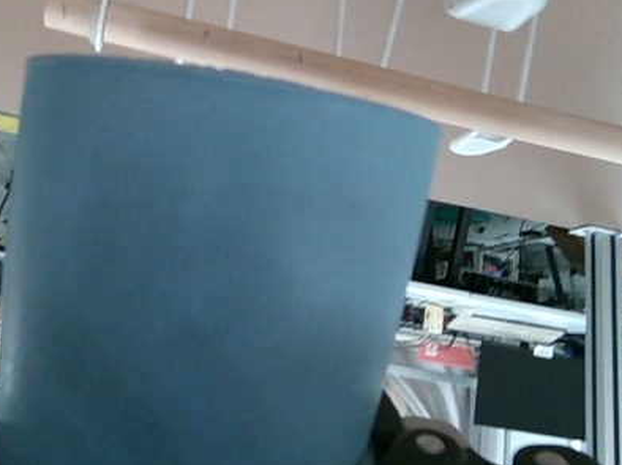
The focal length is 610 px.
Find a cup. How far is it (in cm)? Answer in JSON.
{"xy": [206, 317], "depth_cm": 8.6}
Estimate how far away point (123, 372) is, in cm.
8.8
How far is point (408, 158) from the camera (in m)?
0.092
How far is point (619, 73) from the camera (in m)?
0.510
